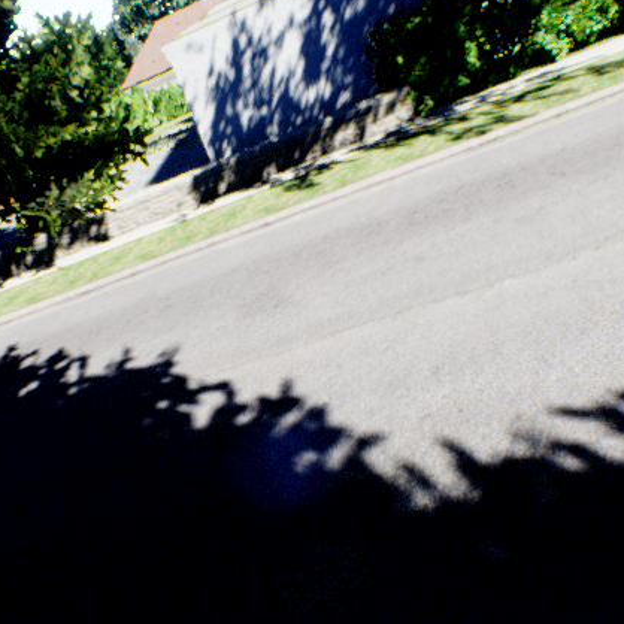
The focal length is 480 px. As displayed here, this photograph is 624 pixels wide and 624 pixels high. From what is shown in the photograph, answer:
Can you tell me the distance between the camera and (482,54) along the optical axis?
1133cm

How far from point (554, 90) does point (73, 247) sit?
35.9 ft

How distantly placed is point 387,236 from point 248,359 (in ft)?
9.35

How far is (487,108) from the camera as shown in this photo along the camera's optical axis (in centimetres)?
1036

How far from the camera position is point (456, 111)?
11009mm

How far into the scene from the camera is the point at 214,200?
11541 millimetres

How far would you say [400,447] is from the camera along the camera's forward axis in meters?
3.64

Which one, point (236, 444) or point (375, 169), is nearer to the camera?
point (236, 444)

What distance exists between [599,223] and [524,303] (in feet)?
5.20

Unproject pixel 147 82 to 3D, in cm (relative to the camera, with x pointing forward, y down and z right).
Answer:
(4936, -2341, -1718)

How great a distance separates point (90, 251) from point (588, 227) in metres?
10.3

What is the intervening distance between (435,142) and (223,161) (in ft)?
15.5

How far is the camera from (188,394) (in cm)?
503

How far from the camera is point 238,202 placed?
35.0 feet

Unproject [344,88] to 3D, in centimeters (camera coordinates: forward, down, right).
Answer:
(1428, -626, 80)

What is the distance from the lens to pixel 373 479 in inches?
136

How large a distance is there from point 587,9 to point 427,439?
11.7 meters

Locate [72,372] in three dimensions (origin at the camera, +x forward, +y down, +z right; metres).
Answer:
(6.36, 0.86, -3.40)

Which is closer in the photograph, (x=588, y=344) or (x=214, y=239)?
(x=588, y=344)

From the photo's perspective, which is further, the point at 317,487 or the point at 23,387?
the point at 23,387

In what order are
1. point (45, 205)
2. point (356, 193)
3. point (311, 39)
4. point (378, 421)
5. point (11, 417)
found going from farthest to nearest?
1. point (311, 39)
2. point (45, 205)
3. point (356, 193)
4. point (11, 417)
5. point (378, 421)

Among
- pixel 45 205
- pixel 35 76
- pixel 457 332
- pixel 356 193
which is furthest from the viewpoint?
pixel 45 205

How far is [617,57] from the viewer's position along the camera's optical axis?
10.3 meters
